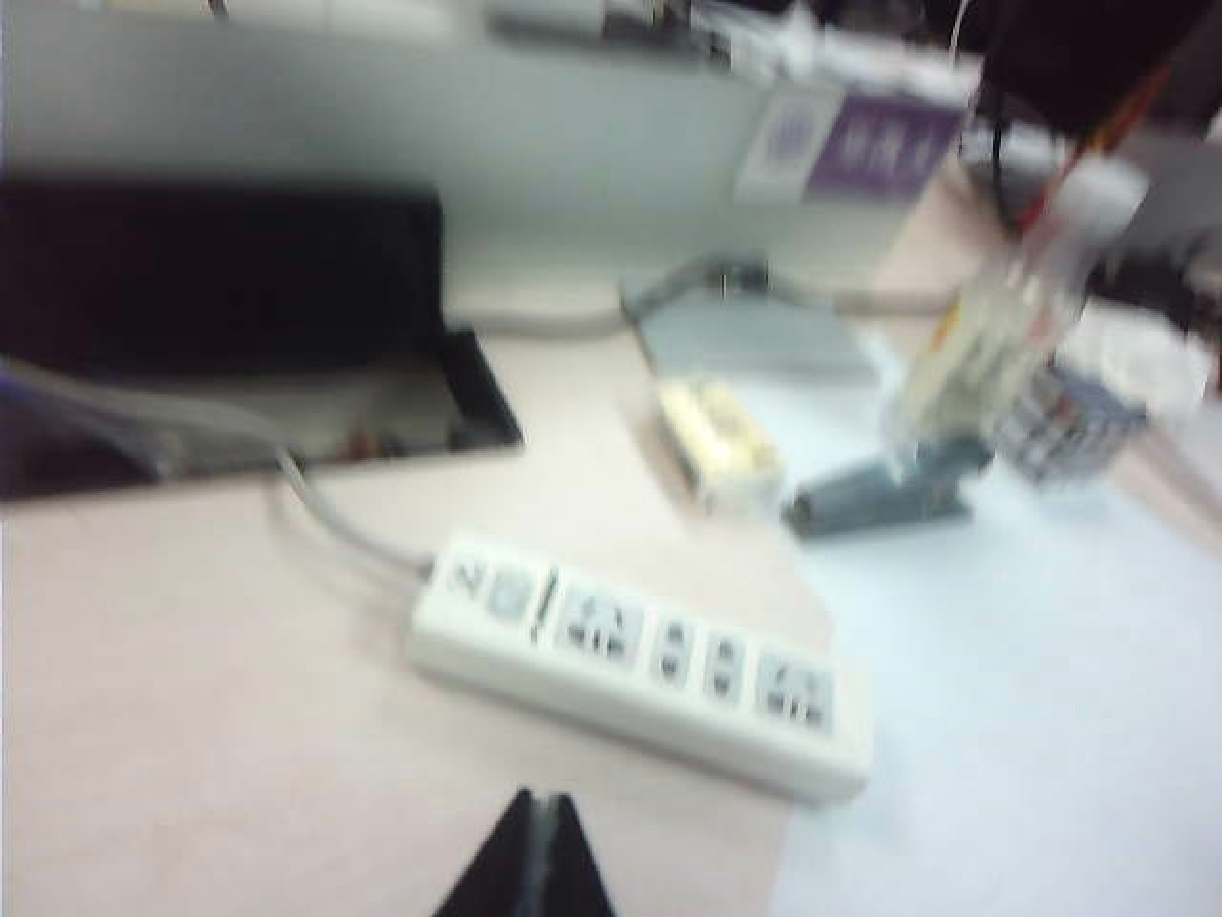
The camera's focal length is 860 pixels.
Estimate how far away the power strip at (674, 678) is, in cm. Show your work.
Real size ~ 19.3 cm
Edge pixels: (423, 592), (871, 746)
Size in the image = sqrt((871 - 423)**2 + (746 - 592)**2) = 474 px
Depth = focal length * real size / size in the image = 860 * 19.3 / 474 = 35.0 cm
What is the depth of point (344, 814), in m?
0.31
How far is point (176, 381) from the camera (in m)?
0.43
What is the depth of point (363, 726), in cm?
33.7
